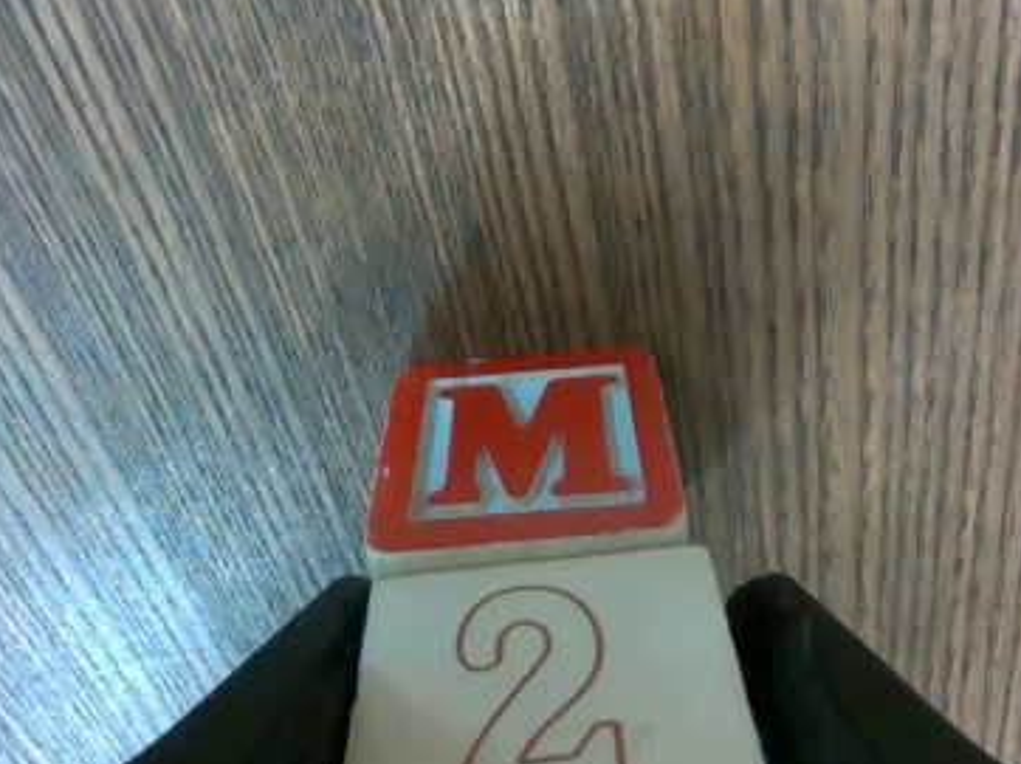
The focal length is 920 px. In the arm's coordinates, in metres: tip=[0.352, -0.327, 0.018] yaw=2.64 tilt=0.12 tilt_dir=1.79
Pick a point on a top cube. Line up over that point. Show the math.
Top cube: pixel (528, 455)
Going straight down, the gripper lands at: (551, 457)
Offset right in the picture ≈ -0.003 m
Offset up in the picture ≈ 0.018 m
Picture right, in the arm's axes = (cos(yaw), sin(yaw)) = (cos(2.64), sin(2.64)) = (-0.877, 0.481)
Picture up, in the arm's axes = (-sin(yaw), cos(yaw)) = (-0.481, -0.877)
Move = offset right * picture right + offset up * picture up = -0.003 * (-0.877, 0.481) + 0.018 * (-0.481, -0.877) = (-0.006, -0.017) m
Goal = tip + move = (0.352, -0.327) + (-0.006, -0.017) = (0.346, -0.344) m
Distance to move = sqrt((-0.006)^2 + (-0.017)^2) = 0.018 m
Lined up before moving (within 0.02 m)? 0.018 < 0.02, so yes
